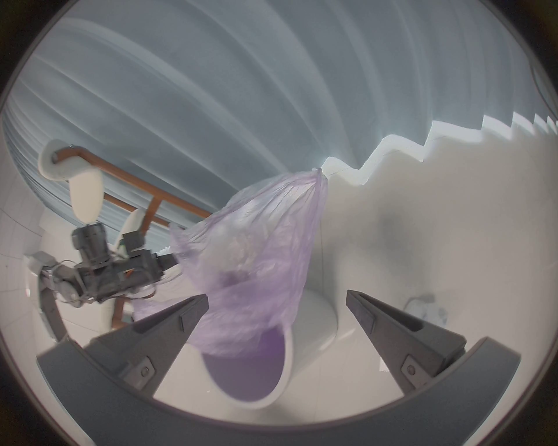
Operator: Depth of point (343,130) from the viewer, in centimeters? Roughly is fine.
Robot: 34
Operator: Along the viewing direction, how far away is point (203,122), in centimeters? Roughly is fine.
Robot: 38
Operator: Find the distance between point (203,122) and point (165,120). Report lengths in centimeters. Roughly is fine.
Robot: 11
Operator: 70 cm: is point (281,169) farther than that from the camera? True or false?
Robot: false
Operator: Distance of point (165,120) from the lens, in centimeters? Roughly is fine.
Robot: 32
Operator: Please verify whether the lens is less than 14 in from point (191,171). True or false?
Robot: false
